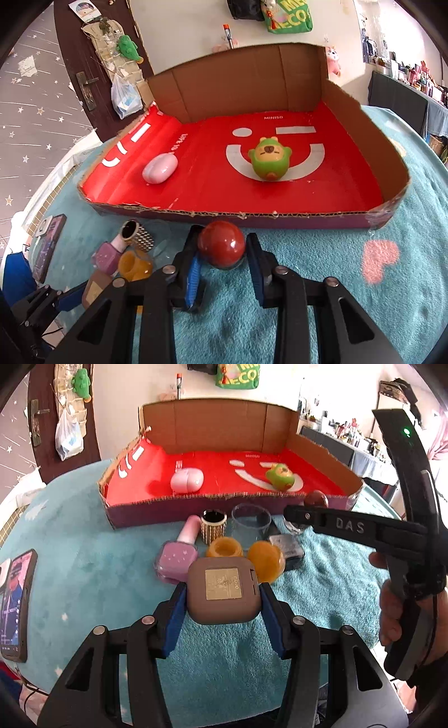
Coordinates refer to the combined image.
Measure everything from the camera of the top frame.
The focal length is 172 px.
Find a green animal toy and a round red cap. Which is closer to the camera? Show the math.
Green animal toy: at (269, 162), depth ≈ 16.0 cm
Round red cap: at (221, 245), depth ≈ 8.4 cm
Comparison: 8.4 < 16.0
Closer: round red cap
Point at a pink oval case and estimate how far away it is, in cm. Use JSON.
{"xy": [160, 169], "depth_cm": 21.3}
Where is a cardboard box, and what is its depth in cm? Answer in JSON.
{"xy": [280, 221], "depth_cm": 11.6}
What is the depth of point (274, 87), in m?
0.263
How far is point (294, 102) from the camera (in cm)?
27.1
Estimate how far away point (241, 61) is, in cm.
23.8
